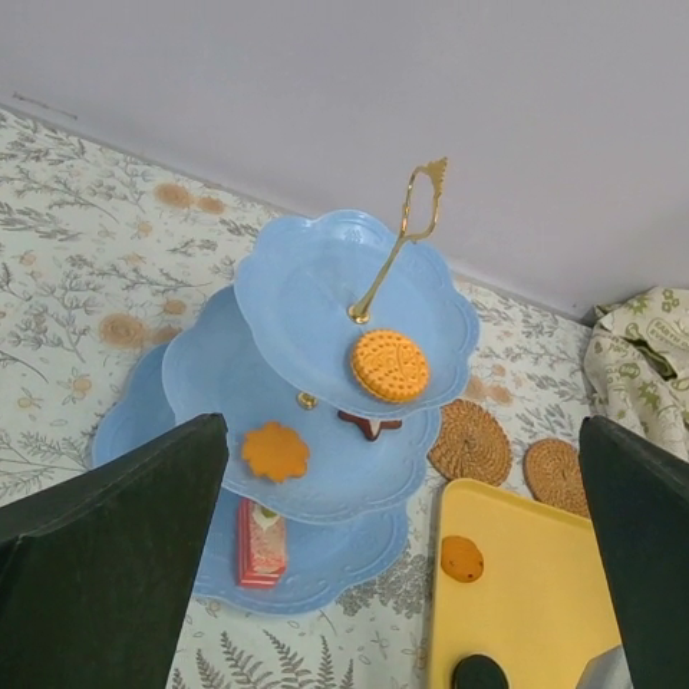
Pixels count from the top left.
- tool tip to the blue tier at pixel (x=306, y=272) (inches): 10
- tool tip to the round orange biscuit at pixel (x=391, y=369) along axis (inches): 5
- the round orange biscuit at pixel (x=391, y=369) lateral side: left
